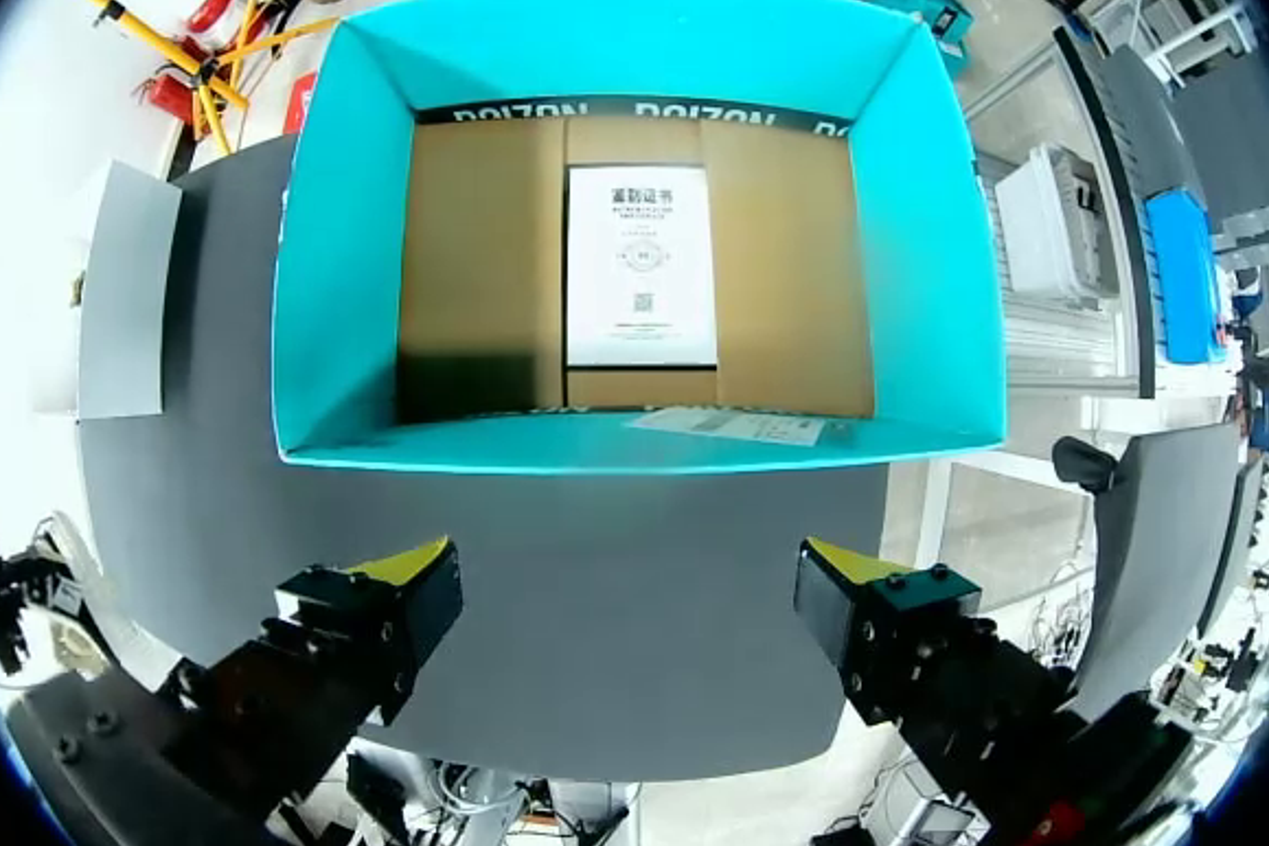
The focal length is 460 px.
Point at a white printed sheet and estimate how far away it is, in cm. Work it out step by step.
Position in the image: (641, 261)
Endpoints: (566, 267), (711, 267)
Size in the image = 711 - 566 = 145 px
Physical size ≈ 11.2 cm
Depth = focal length × physical size / size in the image = 460 × 11.2 / 145 = 35.5 cm
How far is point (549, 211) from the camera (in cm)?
34.6
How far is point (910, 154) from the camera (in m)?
0.254
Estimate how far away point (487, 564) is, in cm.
34.8
